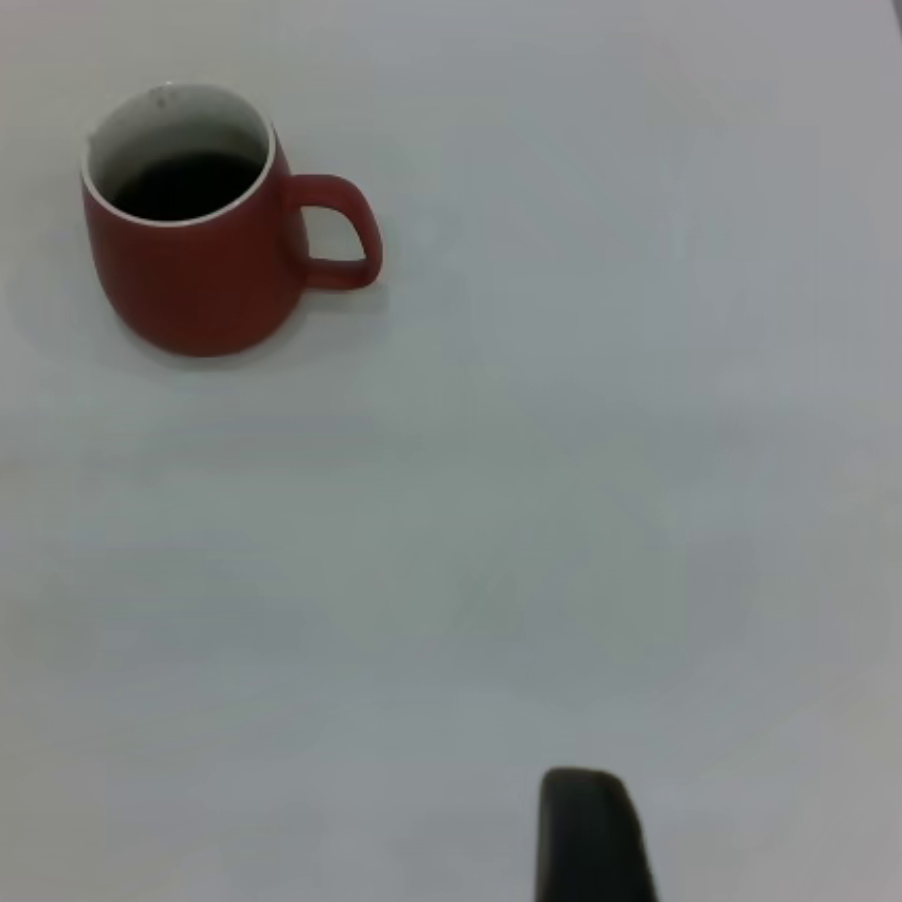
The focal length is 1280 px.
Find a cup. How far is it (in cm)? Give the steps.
Location: (188, 234)
Edges: (151, 90), (278, 327)
Size in the image = √((278 - 151)² + (327 - 90)²) = 269 px
Physical size ≈ 10.3 cm
Distance = focal length · physical size / size in the image = 1280 · 10.3 / 269 = 49.0 cm
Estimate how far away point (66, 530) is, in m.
0.475
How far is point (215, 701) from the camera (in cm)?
44.0
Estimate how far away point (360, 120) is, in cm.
56.9
